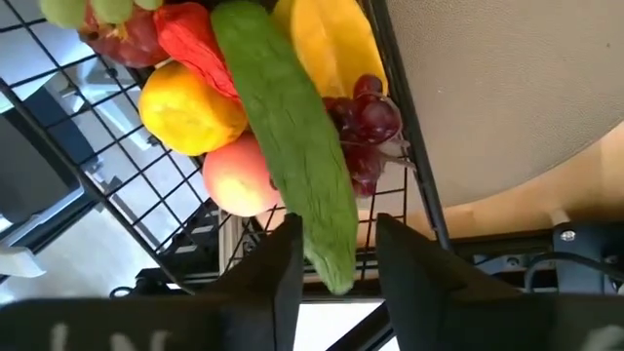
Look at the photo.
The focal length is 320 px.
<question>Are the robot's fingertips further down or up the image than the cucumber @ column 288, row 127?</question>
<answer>down</answer>
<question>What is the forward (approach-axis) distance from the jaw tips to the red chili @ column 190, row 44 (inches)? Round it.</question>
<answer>3 in</answer>
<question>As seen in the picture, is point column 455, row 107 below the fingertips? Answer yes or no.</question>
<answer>no</answer>
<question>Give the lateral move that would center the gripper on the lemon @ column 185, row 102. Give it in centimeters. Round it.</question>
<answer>left: 9 cm</answer>
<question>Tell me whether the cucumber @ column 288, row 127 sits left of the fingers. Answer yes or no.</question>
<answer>yes</answer>
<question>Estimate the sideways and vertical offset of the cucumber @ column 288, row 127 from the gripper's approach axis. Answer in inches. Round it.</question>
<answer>left: 1 in, then up: 1 in</answer>
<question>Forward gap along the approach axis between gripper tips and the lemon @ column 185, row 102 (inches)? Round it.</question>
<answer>4 in</answer>
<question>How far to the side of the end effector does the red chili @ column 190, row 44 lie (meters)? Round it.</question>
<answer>left: 0.07 m</answer>
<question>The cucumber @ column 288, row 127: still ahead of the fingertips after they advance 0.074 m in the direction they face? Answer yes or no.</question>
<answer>no</answer>
